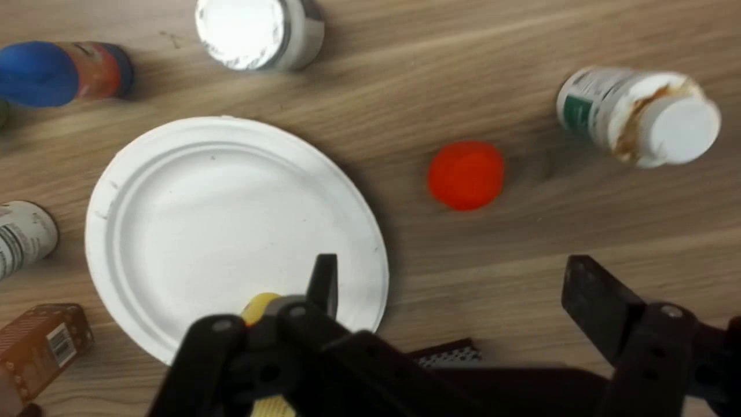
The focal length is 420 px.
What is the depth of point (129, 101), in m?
0.284
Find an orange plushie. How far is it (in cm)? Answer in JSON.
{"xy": [466, 175], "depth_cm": 24.1}
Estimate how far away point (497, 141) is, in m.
0.275
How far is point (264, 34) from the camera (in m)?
0.184
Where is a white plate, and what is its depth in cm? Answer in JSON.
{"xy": [232, 232], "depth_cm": 31.3}
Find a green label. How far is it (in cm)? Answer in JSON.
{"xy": [578, 113], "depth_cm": 23.1}
